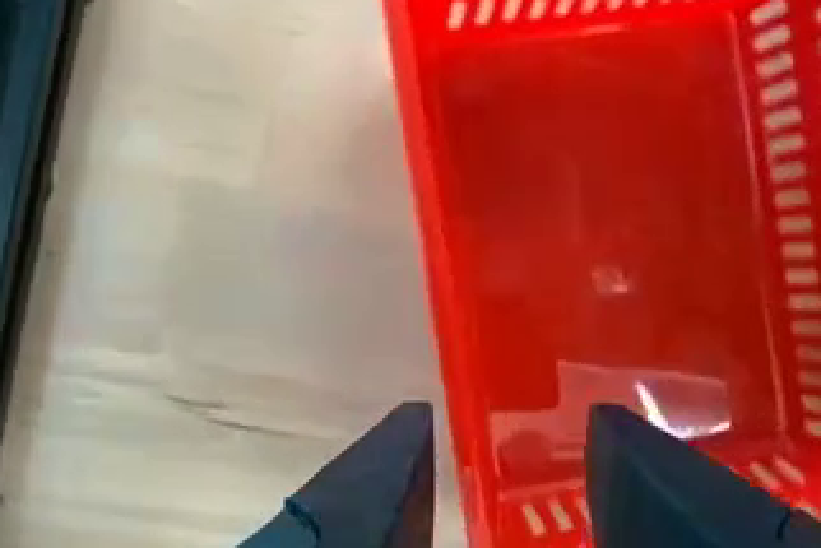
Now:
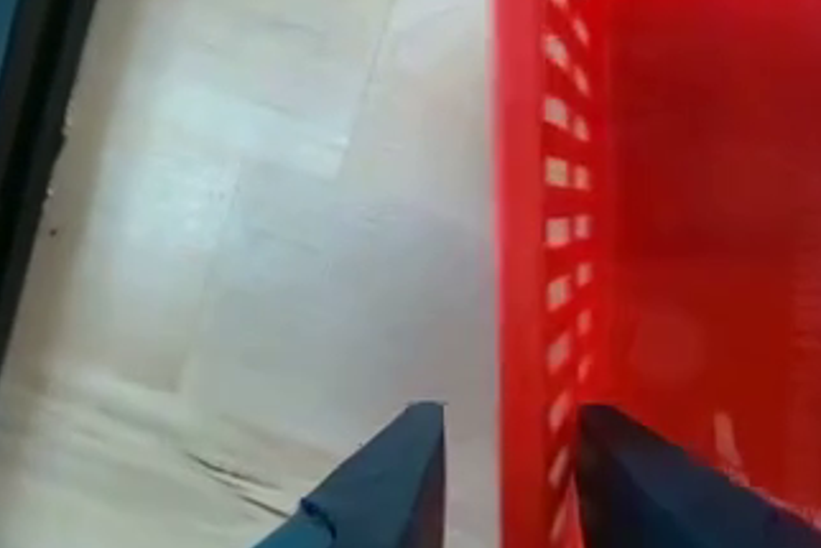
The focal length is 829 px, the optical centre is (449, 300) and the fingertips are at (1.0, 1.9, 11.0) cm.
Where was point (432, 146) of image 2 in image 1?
[315, 164]
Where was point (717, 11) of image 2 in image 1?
[490, 65]
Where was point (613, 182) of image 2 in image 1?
[453, 175]
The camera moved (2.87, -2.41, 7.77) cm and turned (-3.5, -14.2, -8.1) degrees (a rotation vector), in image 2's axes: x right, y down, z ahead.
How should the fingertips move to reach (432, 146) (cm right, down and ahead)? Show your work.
Same point in image 1: (315, 164)
Lens distortion: small
Without the rotation = (315, 164) rotated by (3.5, 14.2, 8.1) degrees = (545, 109)
Disparity in x = 545 − 432 = 113 px
Pixels from centre = 545 − 449 = 96 px
Depth = (focal length × move right − pixels from centre × move ahead) / disparity = (829 × 2.87 − 96 × 7.77) / 113 = (2379.23 − 745.92) / 113 = 1633.31 / 113 = 14.5 cm
Right of the camera = (x − centre x) × depth / focal length = (432 − 449) × 14.5 / 829 = -0.3 cm
Down from the camera = (y − centre y) × depth / focal length = (146 − 300) × 14.5 / 829 = -2.7 cm
From the fingertips = (right, down, depth) − fingertips = (-0.3, -2.7, 14.5) − (1.0, 1.9, 11.0) = (-1.3, -4.6, 3.5) cm
Between the fingers? no
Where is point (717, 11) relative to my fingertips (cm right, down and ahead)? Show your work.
Same point in image 1: (490, 65)
Lens distortion: small, but the point shifts too little to triangulate reliably
Depth by eye ≈ 13.1 cm
Right of the camera = (x − centre x) × depth / focal length = (717 − 449) × 13.1 / 829 = 4.2 cm
Down from the camera = (y − centre y) × depth / focal length = (11 − 300) × 13.1 / 829 = -4.6 cm
From the fingertips = (right, down, depth) − fingertips = (4.2, -4.6, 13.1) − (1.0, 1.9, 11.0) = (3.2, -6.5, 2.1) cm
Between the fingers? no
